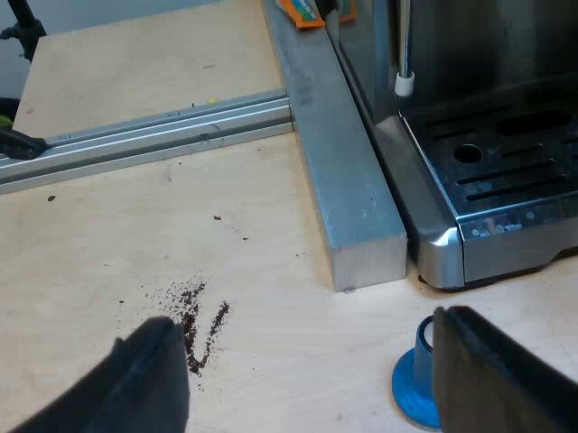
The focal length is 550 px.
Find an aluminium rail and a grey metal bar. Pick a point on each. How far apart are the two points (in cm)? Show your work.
Aluminium rail: pixel (154, 136), depth ≈ 49.5 cm
Grey metal bar: pixel (348, 171), depth ≈ 39.6 cm
Gap in the image plane ≈ 17.0 cm
Depth gap = 49.5 - 39.6 = 9.9 cm
Straight-line distance = √(gap in the image plane² + depth gap²) = √(17.0² + 9.9²) = 19.7 cm
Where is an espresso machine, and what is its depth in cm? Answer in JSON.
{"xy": [489, 162], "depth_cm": 37.5}
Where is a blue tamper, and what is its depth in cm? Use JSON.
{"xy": [418, 383], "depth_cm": 30.5}
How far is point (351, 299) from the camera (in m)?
0.38
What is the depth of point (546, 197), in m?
0.35
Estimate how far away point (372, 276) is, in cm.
38.0
